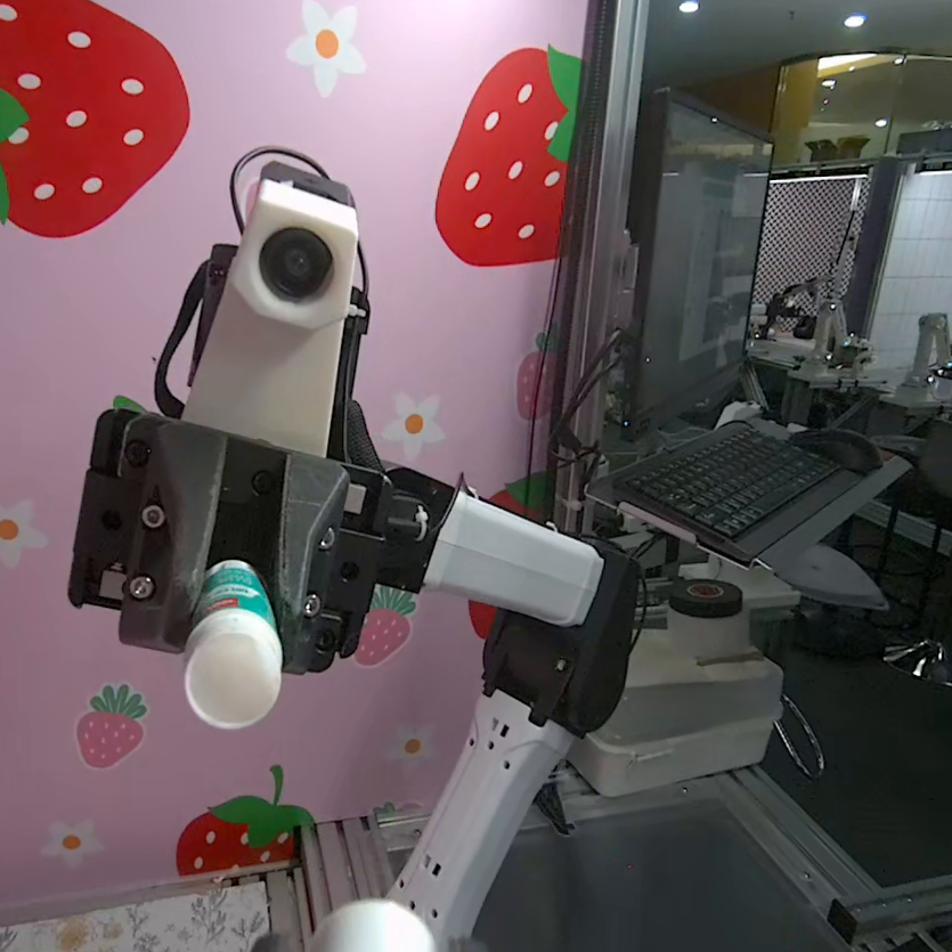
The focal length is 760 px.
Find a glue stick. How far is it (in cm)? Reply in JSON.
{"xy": [236, 650], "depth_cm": 20.4}
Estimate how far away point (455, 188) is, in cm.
65.7
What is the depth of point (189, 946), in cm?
70.5
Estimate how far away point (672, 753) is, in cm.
88.3
